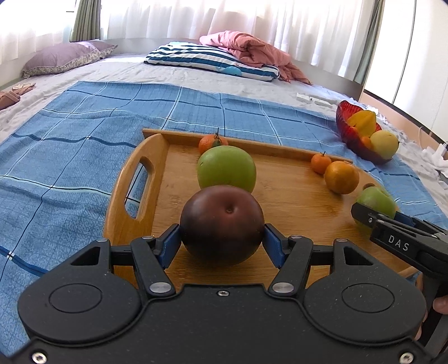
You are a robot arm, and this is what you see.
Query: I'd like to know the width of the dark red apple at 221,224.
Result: It's about 5.7 centimeters across.
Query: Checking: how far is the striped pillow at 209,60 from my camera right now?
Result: 91.2 centimeters from the camera.
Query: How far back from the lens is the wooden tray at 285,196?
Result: The depth is 25.3 centimeters.
